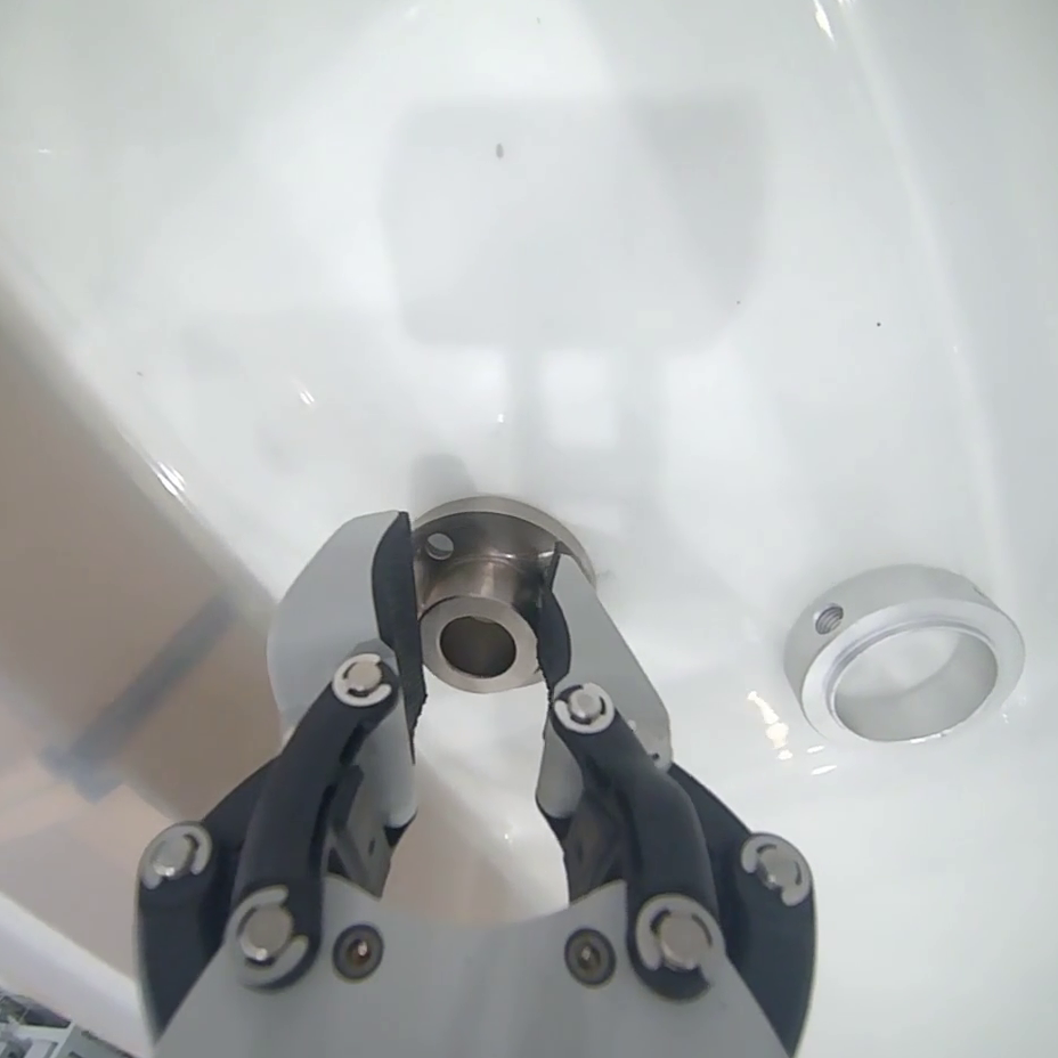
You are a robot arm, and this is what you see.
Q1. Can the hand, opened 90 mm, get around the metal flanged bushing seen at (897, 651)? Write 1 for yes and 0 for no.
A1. 1

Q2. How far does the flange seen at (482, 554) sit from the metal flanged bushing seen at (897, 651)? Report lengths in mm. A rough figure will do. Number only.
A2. 108

